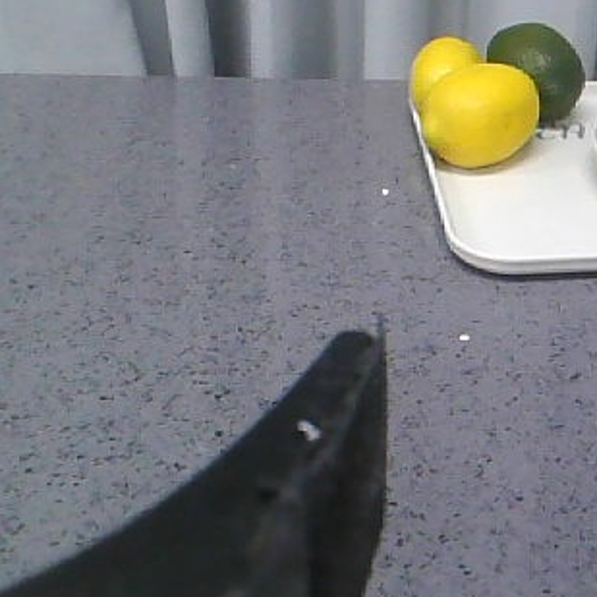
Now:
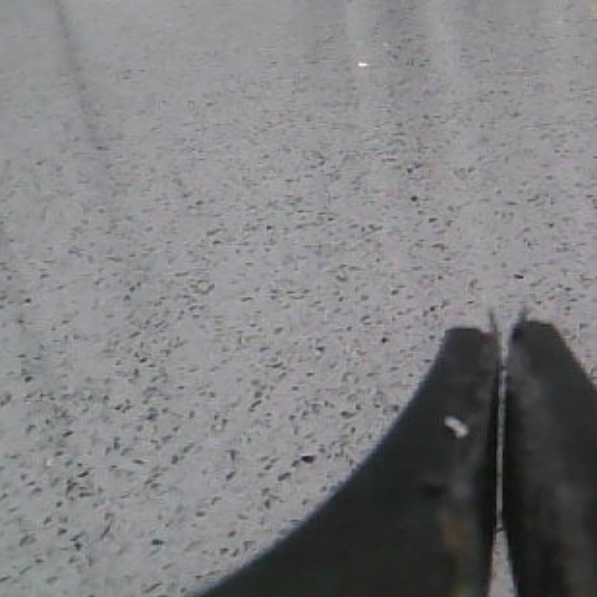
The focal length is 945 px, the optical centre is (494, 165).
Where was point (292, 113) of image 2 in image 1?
[114, 306]
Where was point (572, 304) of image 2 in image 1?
hidden
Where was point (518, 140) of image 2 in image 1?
hidden
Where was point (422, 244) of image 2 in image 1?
hidden
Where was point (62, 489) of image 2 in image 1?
out of view
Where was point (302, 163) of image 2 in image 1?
[119, 373]
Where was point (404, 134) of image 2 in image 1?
[219, 348]
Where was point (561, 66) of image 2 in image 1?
[369, 281]
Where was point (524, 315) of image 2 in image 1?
hidden
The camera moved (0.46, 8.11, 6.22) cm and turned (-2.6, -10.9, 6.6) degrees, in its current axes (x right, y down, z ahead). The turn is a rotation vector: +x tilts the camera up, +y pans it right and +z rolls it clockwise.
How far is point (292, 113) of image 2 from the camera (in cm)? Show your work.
Match in image 1: (114, 306)
Lens distortion: small
Without the rotation = (114, 306) rotated by (2.6, 10.9, -6.6) degrees = (326, 286)
Disparity in y = 286 - 113 = 173 px
Pixels from centre = 286 - 165 = 121 px
Depth = (focal length × move down - pixels from centre × move ahead) / disparity = (945 × 8.11 - 121 × 6.22) / 173 = (7663.95 - 752.62) / 173 = 6911.33 / 173 = 39.9 cm
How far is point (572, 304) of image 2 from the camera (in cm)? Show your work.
Match in image 1: hidden, so can't triangulate
Estimated depth ≈ 25.3 cm
